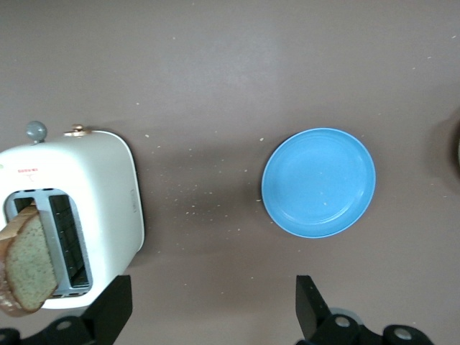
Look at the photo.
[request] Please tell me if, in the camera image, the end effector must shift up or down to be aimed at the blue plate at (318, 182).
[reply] up
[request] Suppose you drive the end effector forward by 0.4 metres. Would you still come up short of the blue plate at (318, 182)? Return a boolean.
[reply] false
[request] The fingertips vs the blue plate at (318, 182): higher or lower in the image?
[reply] lower
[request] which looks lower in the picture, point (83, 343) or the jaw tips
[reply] point (83, 343)
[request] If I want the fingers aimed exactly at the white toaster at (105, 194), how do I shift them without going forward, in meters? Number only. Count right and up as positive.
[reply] (-0.161, 0.018)
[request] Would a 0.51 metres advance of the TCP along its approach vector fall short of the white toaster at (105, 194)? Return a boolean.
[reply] false
